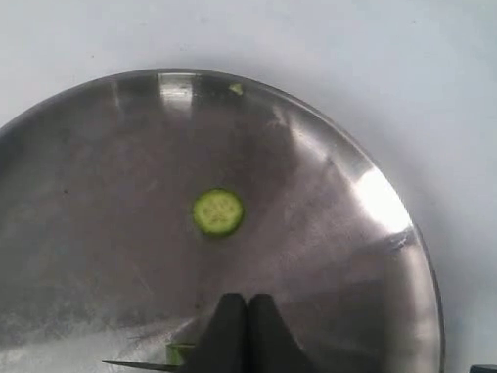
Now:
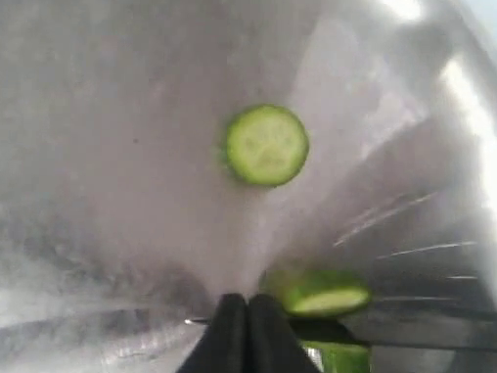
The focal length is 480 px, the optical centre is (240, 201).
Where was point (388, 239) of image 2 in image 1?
[304, 267]
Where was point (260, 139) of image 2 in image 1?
[213, 207]
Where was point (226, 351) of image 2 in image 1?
on the gripper
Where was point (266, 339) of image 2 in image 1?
on the gripper
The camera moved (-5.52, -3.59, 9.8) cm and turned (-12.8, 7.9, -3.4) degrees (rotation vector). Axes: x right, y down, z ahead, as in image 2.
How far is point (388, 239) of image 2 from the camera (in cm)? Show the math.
In image 1: (304, 267)
Lens distortion: small
With the camera's turn undone = (304, 267) rotated by (12.8, -7.9, 3.4) degrees = (236, 161)
Parallax in x = 236 - 388 = -152 px
Pixels from centre = 236 - 240 = -4 px
Depth = (focal length * move right - pixels from centre * move ahead) / parallax = (480 * (-5.52) - (-4) * 9.8) / (-152) = (-2649.6 - (-39.2)) / (-152) = -2610.4 / (-152) = 17.2 cm
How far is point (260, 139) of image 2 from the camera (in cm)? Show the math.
In image 1: (213, 207)
Lens distortion: small
With the camera's turn undone = (213, 207) rotated by (12.8, -7.9, 3.4) degrees = (147, 94)
Parallax in x = 147 - 260 = -113 px
Pixels from centre = 147 - 240 = -93 px
Depth = (focal length * move right - pixels from centre * move ahead) / parallax = (480 * (-5.52) - (-93) * 9.8) / (-113) = (-2649.6 - (-911.4)) / (-113) = -1738.2 / (-113) = 15.4 cm
